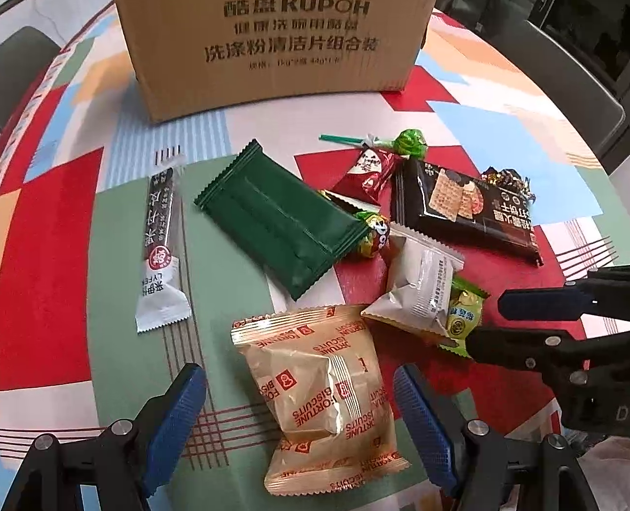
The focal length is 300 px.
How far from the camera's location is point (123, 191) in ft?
0.583

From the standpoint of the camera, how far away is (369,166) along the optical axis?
0.179m

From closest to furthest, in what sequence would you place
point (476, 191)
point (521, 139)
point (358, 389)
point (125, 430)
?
point (125, 430)
point (358, 389)
point (476, 191)
point (521, 139)

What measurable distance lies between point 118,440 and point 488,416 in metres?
0.179

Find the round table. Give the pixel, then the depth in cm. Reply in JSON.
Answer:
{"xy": [49, 270], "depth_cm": 14.4}

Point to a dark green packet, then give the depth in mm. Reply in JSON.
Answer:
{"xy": [279, 216], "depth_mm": 159}

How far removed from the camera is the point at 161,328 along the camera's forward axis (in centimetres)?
14.0

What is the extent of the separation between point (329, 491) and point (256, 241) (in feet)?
0.413

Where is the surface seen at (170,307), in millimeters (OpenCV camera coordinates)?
(-72, 25, 137)

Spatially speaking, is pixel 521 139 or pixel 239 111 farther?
pixel 521 139

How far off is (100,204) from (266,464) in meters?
0.196

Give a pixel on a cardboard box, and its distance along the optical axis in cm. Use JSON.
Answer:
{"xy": [274, 30], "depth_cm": 16.9}

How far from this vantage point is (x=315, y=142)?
0.211 meters

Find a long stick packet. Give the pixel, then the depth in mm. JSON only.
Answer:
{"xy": [161, 240], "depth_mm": 147}

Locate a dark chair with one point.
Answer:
[5,74]

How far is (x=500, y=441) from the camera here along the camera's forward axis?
0.060m

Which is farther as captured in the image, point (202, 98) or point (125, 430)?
point (202, 98)

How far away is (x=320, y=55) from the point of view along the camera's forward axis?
7.86 inches

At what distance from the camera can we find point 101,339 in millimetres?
132

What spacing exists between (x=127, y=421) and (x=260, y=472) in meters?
0.078

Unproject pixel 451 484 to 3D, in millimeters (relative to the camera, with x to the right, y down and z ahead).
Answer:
(37, 57, 54)

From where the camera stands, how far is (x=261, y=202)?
0.533ft
